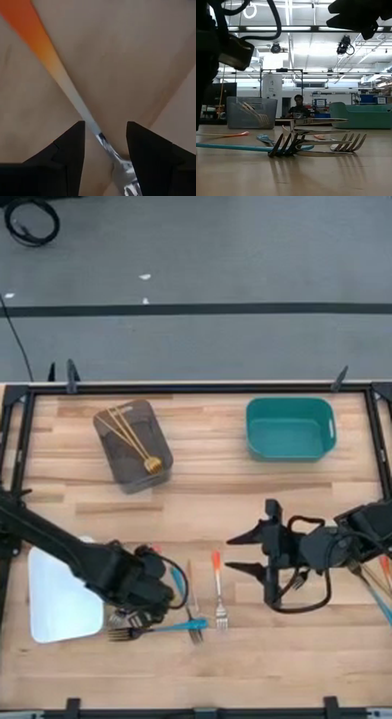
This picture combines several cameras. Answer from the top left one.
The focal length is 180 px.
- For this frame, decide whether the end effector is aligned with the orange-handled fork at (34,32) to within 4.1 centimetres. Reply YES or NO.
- NO
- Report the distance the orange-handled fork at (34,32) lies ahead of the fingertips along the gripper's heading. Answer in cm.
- 1.9 centimetres
